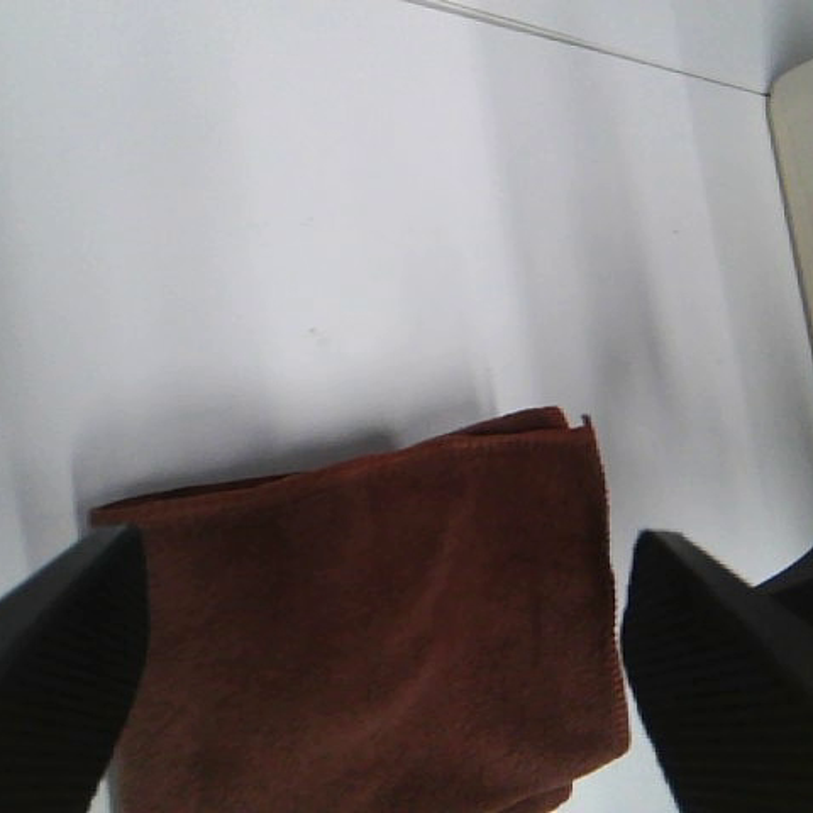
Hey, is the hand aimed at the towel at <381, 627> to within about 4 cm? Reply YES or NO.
NO

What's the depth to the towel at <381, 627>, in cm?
25.8

